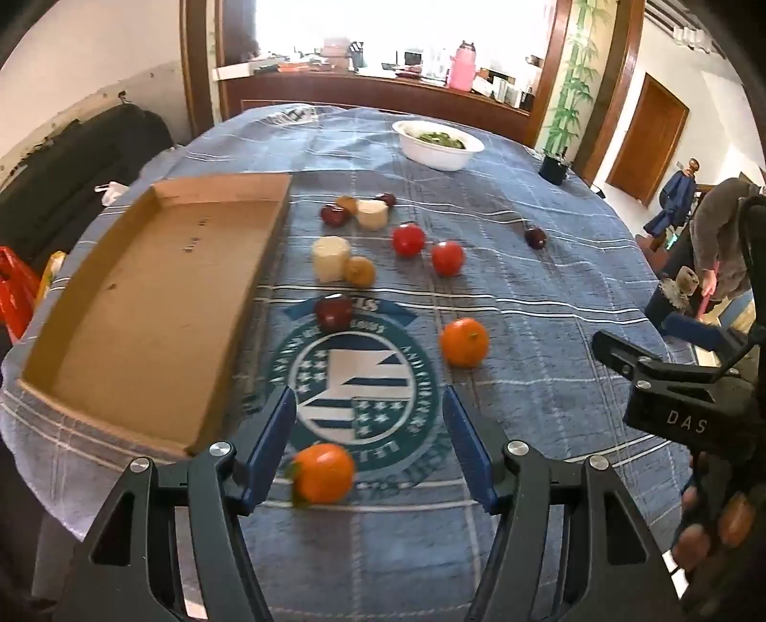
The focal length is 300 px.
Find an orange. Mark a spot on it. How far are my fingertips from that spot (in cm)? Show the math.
Where the fingertips would meet: at (367, 390), depth ≈ 13.1 cm
Orange: at (464, 339), depth ≈ 19.5 cm
Forward = object depth - fingertip depth = 19.5 - 13.1 = 6.4 cm
Right of the fingertips ≈ 6.6 cm
Down from the fingertips ≈ -1.7 cm
Distance = √(forward² + right² + down²) = √(6.4² + 6.6² + (-1.7)²) = 9.3 cm
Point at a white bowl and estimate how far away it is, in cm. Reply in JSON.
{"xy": [443, 158], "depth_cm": 39.2}
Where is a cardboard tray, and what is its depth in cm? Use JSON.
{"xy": [134, 350], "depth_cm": 18.4}
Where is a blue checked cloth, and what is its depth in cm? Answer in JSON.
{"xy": [405, 547], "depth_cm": 12.8}
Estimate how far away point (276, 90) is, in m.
0.818
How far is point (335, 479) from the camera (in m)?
0.133
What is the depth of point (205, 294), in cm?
22.7
